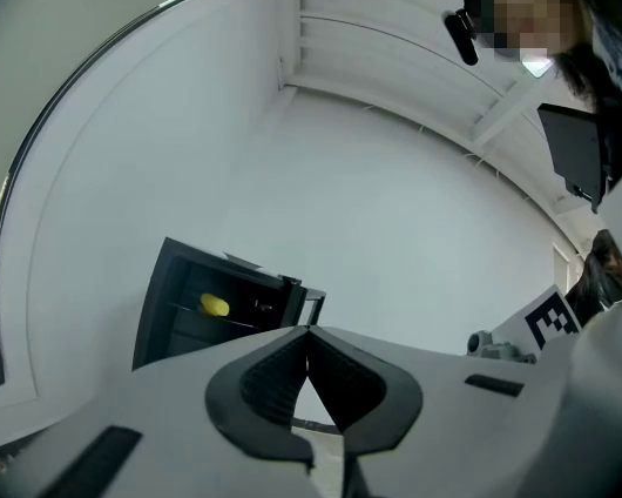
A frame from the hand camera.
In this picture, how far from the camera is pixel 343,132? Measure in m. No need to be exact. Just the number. 1.33
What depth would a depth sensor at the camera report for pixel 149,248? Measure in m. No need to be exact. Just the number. 0.66
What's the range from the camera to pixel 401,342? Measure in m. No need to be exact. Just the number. 1.16
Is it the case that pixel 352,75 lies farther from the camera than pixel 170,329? Yes
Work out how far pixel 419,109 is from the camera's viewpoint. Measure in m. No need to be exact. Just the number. 1.26
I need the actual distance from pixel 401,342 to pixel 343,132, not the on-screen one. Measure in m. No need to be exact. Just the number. 1.75
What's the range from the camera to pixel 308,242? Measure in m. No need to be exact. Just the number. 1.18
